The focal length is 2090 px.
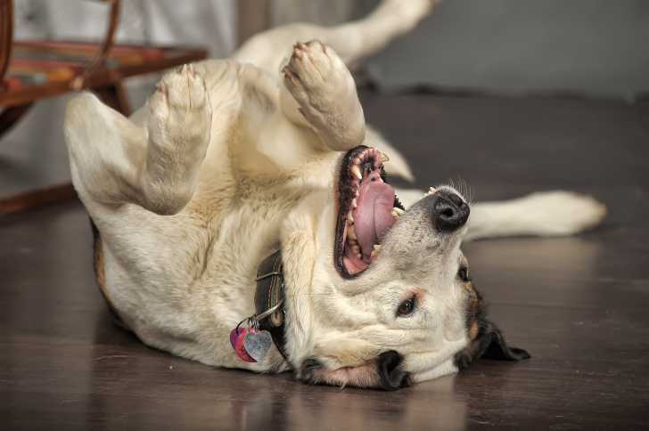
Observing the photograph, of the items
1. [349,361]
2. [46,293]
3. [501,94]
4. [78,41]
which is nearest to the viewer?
[349,361]

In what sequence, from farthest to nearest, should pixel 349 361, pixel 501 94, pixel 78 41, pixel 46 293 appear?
pixel 501 94 > pixel 78 41 > pixel 46 293 > pixel 349 361

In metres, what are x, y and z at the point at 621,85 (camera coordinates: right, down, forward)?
(1.94, -0.85, 13.69)

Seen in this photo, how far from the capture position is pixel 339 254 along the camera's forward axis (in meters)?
4.71

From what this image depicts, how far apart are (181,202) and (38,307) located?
137cm

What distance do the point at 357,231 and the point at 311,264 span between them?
0.57 feet

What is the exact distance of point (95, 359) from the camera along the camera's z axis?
17.6 feet

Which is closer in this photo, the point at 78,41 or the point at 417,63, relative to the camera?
the point at 78,41

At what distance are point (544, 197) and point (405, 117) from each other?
4845 millimetres

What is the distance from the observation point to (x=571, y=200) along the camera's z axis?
310 inches

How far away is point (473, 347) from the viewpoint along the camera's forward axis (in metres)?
5.16

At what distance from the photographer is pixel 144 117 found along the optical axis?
552 cm

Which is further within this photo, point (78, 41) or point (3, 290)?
point (78, 41)

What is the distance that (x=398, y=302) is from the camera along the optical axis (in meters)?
4.61

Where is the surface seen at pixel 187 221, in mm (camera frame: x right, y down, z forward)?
(-340, 14, 5195)

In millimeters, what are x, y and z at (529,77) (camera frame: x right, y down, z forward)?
(1379, -928, 14109)

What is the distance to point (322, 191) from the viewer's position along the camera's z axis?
516cm

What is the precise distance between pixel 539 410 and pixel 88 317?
168 centimetres

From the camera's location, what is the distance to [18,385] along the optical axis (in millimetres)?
4965

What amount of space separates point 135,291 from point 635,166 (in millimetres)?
5354

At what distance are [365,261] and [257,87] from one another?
3.86 feet

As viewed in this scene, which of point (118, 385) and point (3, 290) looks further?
point (3, 290)

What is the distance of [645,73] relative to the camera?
1365 cm
